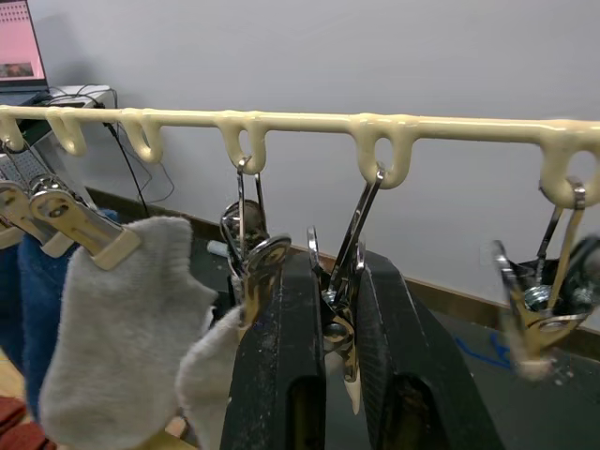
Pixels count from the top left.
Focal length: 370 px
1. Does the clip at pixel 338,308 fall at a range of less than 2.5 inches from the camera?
no
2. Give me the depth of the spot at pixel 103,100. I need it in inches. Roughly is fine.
Relative to the camera, the spot at pixel 103,100 sits at a depth of 36 inches.
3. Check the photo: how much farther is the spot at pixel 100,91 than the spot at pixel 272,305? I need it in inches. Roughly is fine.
From the camera, the spot at pixel 100,91 is more distant than the spot at pixel 272,305 by 33 inches.
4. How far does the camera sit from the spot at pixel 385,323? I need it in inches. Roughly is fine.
The spot at pixel 385,323 has a depth from the camera of 3 inches.
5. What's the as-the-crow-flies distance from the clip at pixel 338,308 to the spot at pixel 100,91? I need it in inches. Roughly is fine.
From the clip at pixel 338,308 to the spot at pixel 100,91 it is 41 inches.
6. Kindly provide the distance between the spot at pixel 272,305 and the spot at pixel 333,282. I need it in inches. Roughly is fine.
The spot at pixel 333,282 lies at a distance from the spot at pixel 272,305 of about 1 inch.
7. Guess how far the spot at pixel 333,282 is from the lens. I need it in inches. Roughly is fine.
The z-distance from the camera to the spot at pixel 333,282 is 4 inches.
